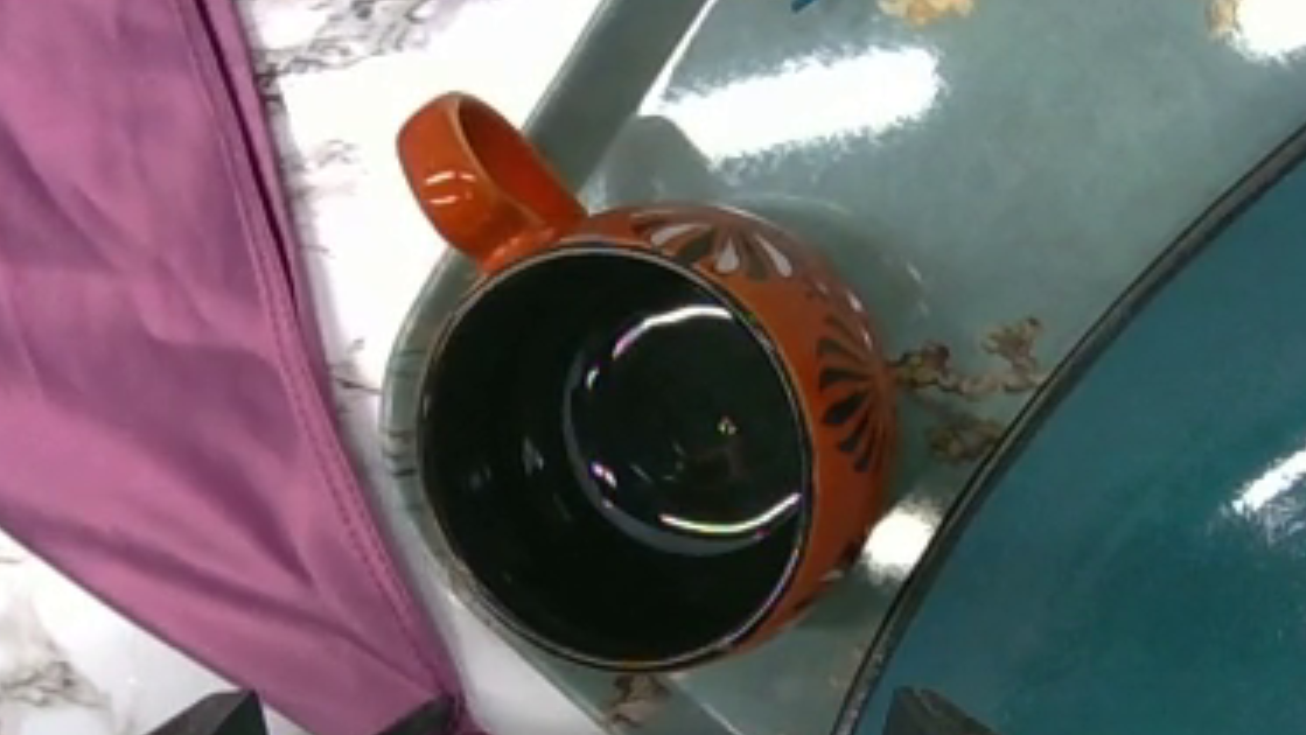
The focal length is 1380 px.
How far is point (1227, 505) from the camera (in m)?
0.232
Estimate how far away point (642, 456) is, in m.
0.268
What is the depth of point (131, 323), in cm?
33.3
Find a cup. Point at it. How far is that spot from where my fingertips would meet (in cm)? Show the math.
Where the fingertips would meet: pixel (569, 725), depth ~ 14.9 cm
Cup: pixel (660, 397), depth ~ 26.4 cm
Forward = object depth - fingertip depth = 26.4 - 14.9 = 11.5 cm
Right of the fingertips ~ 1.3 cm
Down from the fingertips ~ -4.8 cm
Distance = sqrt(forward**2 + right**2 + down**2) = sqrt(11.5**2 + 1.3**2 + (-4.8)**2) = 12.5 cm
